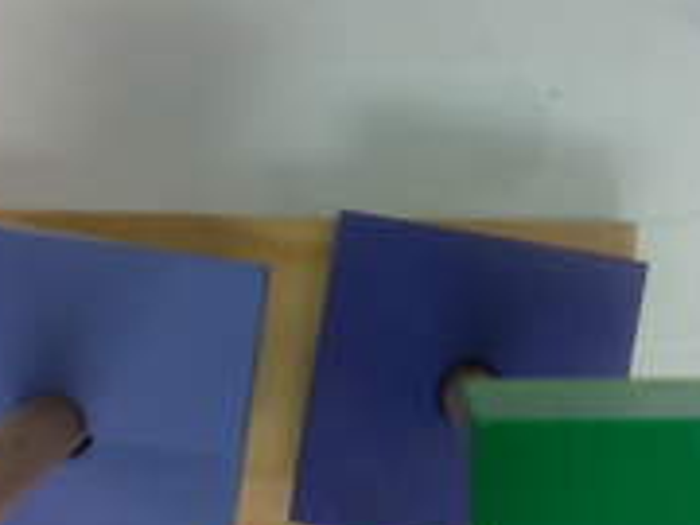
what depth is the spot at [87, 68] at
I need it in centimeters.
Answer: 32.6 centimetres
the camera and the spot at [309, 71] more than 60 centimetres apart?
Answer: no
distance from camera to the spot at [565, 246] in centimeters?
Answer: 29.3 centimetres
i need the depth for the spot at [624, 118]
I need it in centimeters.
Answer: 32.7 centimetres
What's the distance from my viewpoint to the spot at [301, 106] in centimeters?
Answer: 32.7 centimetres
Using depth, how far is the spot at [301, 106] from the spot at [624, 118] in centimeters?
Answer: 8.9 centimetres
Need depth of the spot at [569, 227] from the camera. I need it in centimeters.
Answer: 31.5 centimetres
